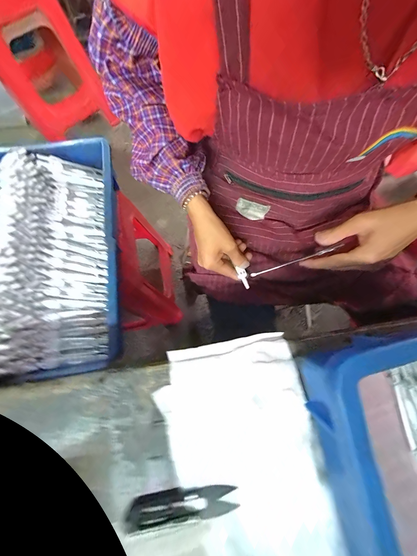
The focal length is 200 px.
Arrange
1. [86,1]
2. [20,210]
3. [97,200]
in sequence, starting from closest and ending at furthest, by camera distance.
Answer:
[20,210] → [97,200] → [86,1]

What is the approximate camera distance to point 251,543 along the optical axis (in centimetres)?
18.3

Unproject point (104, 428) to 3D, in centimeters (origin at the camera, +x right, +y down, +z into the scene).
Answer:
(-10.6, 15.3, 20.9)

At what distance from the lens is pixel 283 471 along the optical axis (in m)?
0.181

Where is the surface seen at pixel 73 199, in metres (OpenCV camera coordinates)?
(-0.279, -0.162, 0.424)

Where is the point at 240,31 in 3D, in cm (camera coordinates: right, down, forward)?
(2.4, -18.3, 15.2)

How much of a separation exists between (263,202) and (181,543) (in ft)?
1.328

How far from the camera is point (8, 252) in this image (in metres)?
0.333

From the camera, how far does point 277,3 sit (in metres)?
0.136

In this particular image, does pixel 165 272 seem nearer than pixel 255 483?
No

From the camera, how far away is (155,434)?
8.11 inches

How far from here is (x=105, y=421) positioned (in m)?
0.210

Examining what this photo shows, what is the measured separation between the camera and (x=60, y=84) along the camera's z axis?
101.5 centimetres

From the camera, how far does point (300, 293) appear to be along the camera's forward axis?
0.379 metres

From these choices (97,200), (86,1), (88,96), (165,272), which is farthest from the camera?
(86,1)

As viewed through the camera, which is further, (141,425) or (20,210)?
(20,210)

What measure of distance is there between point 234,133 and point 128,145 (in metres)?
1.059

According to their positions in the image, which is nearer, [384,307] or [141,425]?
[141,425]

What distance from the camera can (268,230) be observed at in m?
0.355

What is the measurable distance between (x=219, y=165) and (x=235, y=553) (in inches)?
18.40

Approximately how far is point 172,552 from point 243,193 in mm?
420

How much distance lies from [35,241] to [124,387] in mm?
322

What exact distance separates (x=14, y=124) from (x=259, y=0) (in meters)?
1.565
